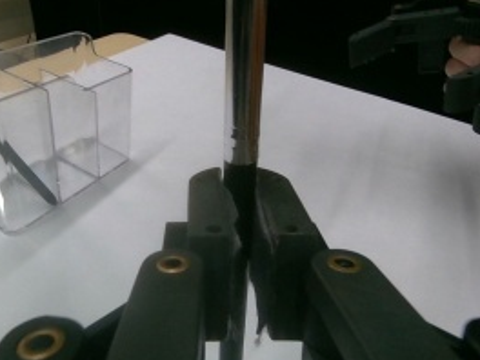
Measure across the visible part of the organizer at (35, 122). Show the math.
Actual size: about 11.5 cm
Edge pixels: (18, 48), (67, 201)
Size in pixels = sqrt((67 - 18)^2 + (201 - 48)^2) = 161 px
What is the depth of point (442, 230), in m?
0.33
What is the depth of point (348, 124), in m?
0.46
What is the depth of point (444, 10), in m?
0.29
